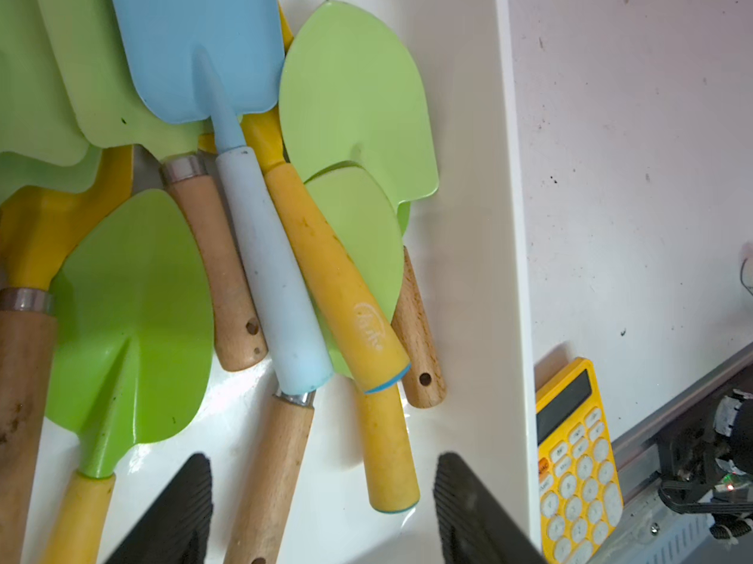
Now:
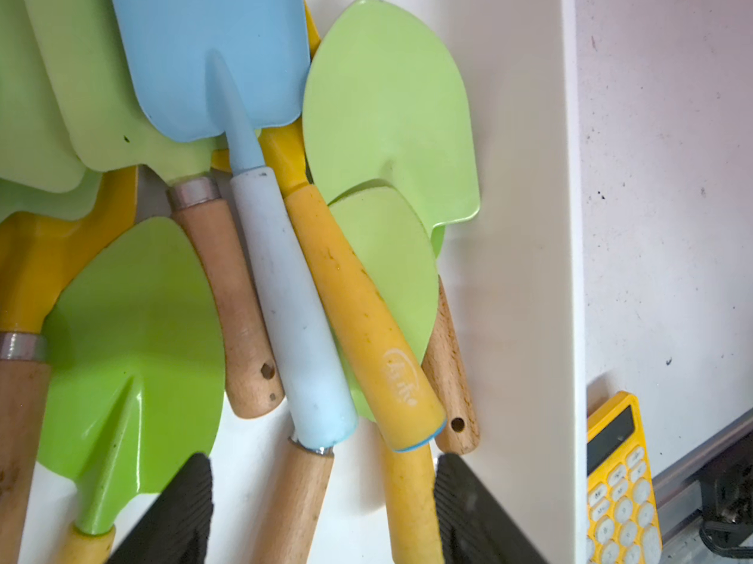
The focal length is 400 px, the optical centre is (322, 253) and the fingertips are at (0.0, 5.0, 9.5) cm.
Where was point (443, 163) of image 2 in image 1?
[405, 146]
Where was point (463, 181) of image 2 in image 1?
[423, 162]
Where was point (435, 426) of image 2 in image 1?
[400, 368]
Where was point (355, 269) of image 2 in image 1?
[328, 235]
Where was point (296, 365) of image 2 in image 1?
[276, 319]
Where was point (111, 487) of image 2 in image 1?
[112, 436]
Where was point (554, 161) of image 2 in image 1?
[496, 140]
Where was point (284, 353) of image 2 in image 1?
[265, 309]
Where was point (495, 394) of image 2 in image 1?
[459, 353]
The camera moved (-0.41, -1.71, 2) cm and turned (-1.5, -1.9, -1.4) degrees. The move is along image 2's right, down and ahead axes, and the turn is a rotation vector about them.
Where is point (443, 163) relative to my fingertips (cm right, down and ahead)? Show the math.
Same point in image 1: (405, 146)
Lens distortion: small, but non-square pixels can throw off triangulation
Estimated depth ~ 17.5 cm
Right of the camera ~ 5.3 cm
Down from the camera ~ -3.7 cm
Offset = (right, down, depth) - fingertips = (5.3, -3.7, 17.5) - (0.0, 5.0, 9.5) = (5.3, -8.7, 8.0) cm
If I closed now, would that point be between the fingertips? no
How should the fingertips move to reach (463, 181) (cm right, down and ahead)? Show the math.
Same point in image 1: (423, 162)
Lens distortion: small
With the camera's turn undone = (423, 162) rotated by (1.5, 1.9, 1.4) degrees = (440, 153)
Disparity in y = 153 - 181 = -28 px
Pixels from centre = 153 - 253 = -100 px
Depth = (focal length * move down - pixels from centre * move ahead) / disparity = (400 * (-1.71) - (-100) * 2) / (-28) = (-684 - (-200)) / (-28) = -484 / (-28) = 17.3 cm
Right of the camera ~ 6.1 cm
Down from the camera ~ -2.9 cm
Offset = (right, down, depth) - fingertips = (6.1, -2.9, 17.3) - (0.0, 5.0, 9.5) = (6.1, -7.9, 7.8) cm
If I closed now, would that point be between the fingertips? no
